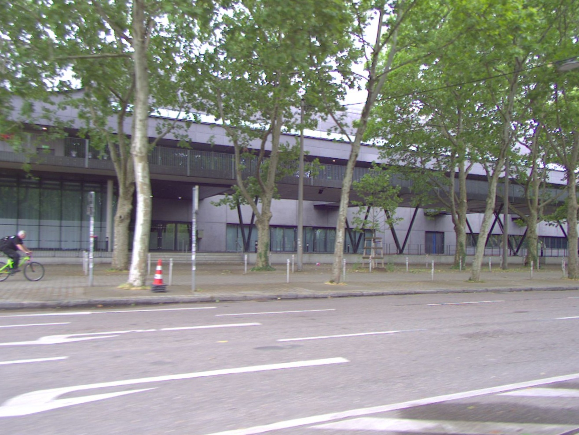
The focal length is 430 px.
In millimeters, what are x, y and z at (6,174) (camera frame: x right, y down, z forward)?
(-17859, -2600, 26368)

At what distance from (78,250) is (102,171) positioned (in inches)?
219

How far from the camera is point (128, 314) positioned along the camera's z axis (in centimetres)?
888

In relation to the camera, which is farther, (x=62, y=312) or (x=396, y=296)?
(x=396, y=296)

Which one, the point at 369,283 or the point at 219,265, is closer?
the point at 369,283

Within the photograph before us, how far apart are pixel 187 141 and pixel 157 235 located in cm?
1768

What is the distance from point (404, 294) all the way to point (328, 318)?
5891 millimetres

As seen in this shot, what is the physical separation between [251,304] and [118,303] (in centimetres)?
359

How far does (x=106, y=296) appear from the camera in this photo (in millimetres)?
11128

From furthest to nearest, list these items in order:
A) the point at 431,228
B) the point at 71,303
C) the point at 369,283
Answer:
the point at 431,228 > the point at 369,283 > the point at 71,303

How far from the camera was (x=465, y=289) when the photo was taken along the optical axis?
1608 cm

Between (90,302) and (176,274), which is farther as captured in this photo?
(176,274)

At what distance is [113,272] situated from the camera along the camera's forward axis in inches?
714

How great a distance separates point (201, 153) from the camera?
27.8 m

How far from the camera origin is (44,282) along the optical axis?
1333 centimetres

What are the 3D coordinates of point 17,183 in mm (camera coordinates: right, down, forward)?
(-17249, -2074, 26500)

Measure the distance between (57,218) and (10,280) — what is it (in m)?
15.0

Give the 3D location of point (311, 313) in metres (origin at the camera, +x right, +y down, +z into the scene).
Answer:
(0.47, 2.00, 9.36)

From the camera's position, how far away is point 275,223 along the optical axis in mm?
43818

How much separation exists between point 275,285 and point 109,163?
602 inches

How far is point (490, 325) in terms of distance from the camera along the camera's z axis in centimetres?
825

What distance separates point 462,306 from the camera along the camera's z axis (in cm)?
1083

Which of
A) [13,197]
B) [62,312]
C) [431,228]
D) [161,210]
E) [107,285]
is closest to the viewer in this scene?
[62,312]
